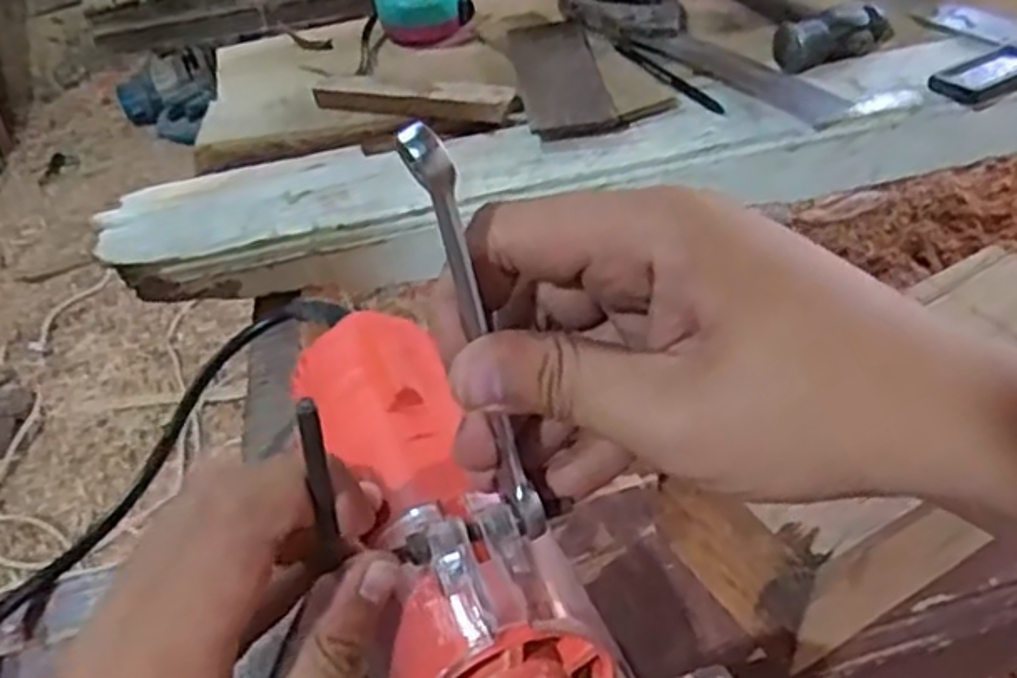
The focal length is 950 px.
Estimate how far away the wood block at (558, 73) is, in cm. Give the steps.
Edges: (545, 23), (580, 135)
Real span parallel to the image plane ≈ 8.9 cm
Span in pixels = √((580 − 545)² + (135 − 23)²) = 117 px
Distance = focal length × real span / span in pixels = 950 × 8.9 / 117 = 72.3 cm
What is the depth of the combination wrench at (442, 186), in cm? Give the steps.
Edges: (415, 122), (539, 535)
Real span parallel to the image plane ≈ 11.3 cm
Span in pixels = √((539 − 415)² + (535 − 122)²) = 431 px
Distance = focal length × real span / span in pixels = 950 × 11.3 / 431 = 24.9 cm
